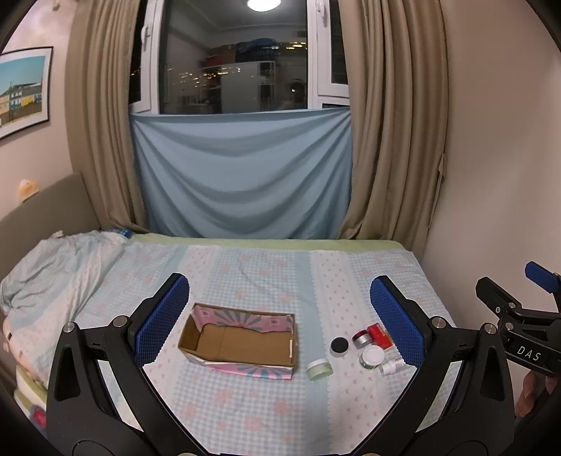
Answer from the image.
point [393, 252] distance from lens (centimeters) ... 94.4
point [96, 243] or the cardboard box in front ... cardboard box
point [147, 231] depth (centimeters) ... 117.6
